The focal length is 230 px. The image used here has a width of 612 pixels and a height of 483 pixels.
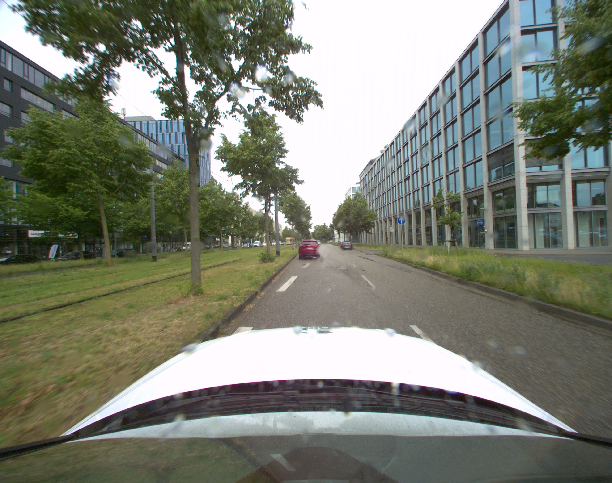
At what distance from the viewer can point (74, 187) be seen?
13.2m

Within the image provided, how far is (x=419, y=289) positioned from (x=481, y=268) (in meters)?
2.46

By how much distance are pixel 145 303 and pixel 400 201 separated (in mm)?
53964

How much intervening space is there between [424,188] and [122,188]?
42.6m

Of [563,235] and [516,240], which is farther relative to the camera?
[516,240]

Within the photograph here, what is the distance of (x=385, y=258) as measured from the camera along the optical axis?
1762 cm

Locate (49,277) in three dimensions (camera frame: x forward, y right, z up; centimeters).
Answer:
(1179, -1344, -189)

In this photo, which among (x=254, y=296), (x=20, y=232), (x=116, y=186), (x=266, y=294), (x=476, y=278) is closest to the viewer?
(x=254, y=296)

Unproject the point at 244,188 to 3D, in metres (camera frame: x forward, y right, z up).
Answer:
(14.11, -4.06, 3.17)

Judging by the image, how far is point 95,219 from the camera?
25.0m

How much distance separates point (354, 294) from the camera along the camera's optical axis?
6331mm

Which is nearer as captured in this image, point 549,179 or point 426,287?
point 426,287

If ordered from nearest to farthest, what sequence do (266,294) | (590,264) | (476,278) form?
(266,294)
(476,278)
(590,264)

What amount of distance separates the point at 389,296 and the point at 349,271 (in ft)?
16.3

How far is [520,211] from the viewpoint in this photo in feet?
72.1

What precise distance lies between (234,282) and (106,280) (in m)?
6.34

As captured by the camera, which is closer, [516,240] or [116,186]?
[116,186]

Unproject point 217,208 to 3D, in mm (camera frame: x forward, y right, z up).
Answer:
(33328, -13467, 4586)

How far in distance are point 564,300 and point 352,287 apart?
4635mm

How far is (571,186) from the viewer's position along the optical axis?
2142 cm

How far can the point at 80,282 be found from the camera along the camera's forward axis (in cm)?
925

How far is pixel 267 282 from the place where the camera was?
7935mm

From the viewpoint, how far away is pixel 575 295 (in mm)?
4652
